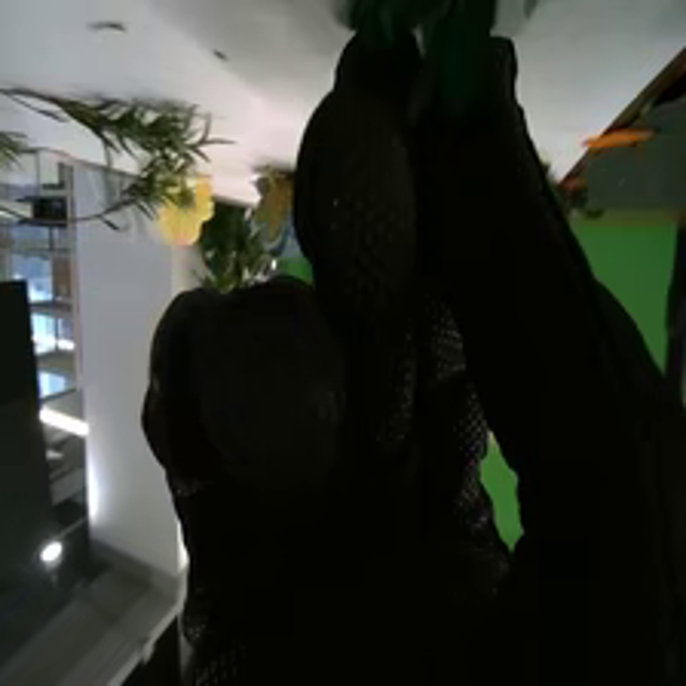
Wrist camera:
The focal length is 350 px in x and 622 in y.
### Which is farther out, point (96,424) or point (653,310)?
point (96,424)

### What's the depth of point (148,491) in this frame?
332 cm

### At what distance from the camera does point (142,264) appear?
314 cm

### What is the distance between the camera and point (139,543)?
341 cm

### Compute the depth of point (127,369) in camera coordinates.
328 cm

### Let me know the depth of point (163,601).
335 cm

